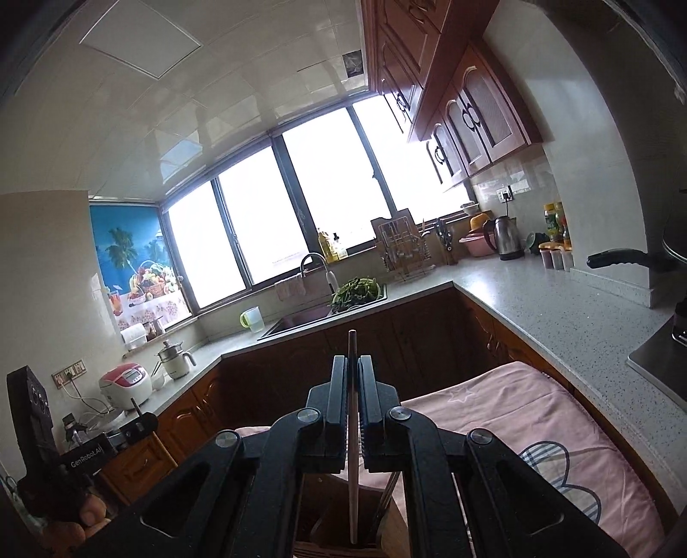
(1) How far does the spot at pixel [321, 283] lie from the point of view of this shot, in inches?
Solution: 73.3
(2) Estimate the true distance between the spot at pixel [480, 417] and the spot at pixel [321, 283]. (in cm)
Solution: 153.9
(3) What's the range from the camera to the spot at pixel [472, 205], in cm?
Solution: 168.3
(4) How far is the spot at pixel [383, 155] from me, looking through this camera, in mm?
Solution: 1850
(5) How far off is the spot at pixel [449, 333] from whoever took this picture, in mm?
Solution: 1288
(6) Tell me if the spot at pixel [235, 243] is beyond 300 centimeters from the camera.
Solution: Nope.
